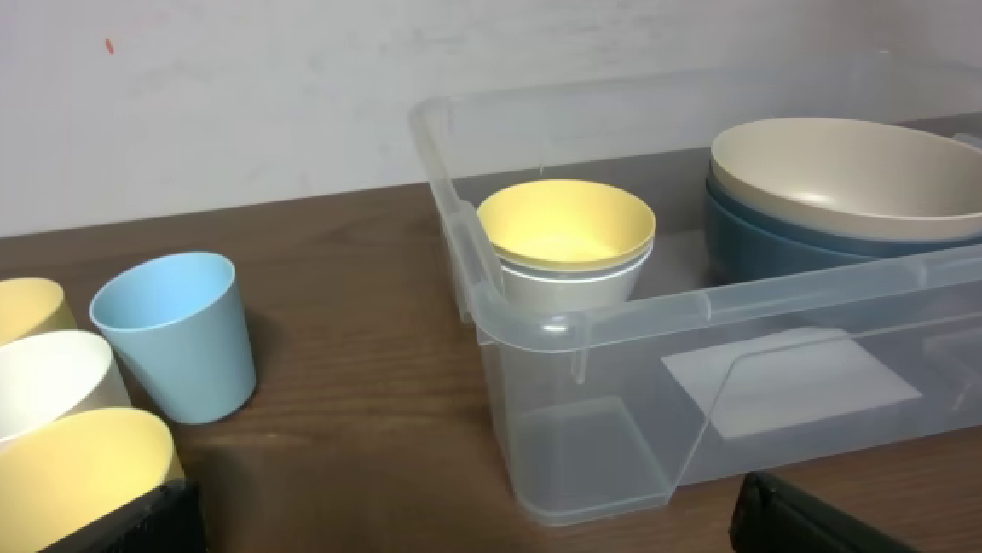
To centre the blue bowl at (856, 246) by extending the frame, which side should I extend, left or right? Right
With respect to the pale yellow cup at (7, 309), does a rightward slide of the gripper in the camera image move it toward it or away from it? Away from it
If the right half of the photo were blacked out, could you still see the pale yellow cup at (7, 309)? Yes
